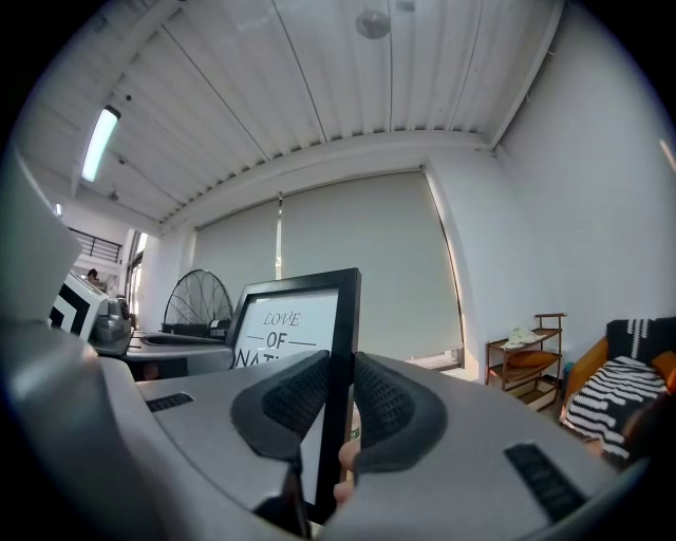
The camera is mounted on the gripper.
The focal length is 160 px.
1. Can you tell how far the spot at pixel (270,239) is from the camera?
200.7 cm
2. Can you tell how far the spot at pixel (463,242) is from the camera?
129.6 cm
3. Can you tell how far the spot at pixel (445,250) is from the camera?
153.1 cm
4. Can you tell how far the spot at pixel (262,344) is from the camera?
13.5 cm
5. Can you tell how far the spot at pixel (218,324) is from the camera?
98.3 cm
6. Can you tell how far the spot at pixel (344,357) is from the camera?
10.8 cm
